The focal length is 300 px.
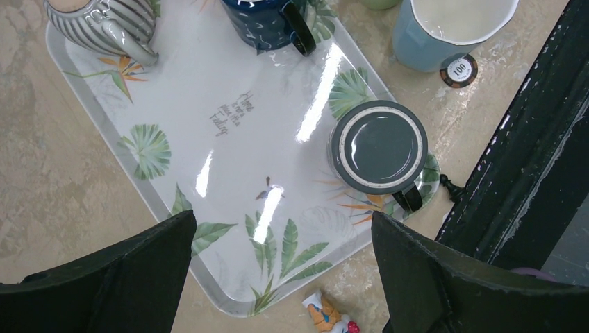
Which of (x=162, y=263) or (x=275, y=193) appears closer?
(x=162, y=263)

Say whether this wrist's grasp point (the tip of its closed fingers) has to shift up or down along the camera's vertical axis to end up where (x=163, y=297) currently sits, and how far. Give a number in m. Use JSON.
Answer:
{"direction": "down", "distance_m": 0.024}

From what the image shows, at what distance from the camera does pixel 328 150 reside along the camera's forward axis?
1.132 ft

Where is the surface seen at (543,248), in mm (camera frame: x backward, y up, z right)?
(-321, -87, 266)

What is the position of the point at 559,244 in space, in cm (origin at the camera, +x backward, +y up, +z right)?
(-31.9, -8.2, 28.1)

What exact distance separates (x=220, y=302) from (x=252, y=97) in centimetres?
24.7

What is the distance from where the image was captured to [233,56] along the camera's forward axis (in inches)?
13.94

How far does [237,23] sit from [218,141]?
0.132 metres

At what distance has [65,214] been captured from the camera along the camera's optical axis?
1.275 feet

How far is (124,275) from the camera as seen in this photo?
86 millimetres

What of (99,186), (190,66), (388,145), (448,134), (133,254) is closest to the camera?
(133,254)

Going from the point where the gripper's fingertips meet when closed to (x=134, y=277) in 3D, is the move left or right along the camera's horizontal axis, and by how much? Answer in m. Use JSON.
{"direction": "left", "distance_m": 0.043}

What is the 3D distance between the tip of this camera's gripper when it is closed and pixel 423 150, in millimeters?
159

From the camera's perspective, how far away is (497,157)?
329 millimetres

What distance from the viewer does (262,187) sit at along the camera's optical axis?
1.162 feet

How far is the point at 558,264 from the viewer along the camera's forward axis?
31.9 cm

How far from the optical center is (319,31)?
0.344 metres

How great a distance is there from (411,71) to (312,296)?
278 mm

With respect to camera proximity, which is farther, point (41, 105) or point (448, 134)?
point (41, 105)

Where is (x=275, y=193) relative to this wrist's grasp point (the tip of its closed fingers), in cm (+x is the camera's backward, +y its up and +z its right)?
(-20.5, -0.5, -2.0)

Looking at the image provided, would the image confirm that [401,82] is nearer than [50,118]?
Yes

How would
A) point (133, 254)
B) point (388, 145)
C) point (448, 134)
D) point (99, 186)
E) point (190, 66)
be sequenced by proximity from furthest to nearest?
point (99, 186)
point (190, 66)
point (448, 134)
point (388, 145)
point (133, 254)

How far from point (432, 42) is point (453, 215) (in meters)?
0.194

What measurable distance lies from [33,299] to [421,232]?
13.73 inches

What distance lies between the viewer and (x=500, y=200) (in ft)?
1.079

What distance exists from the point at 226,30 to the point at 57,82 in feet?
0.774

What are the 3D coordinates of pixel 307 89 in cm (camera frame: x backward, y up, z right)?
(-34.6, 9.2, 0.9)
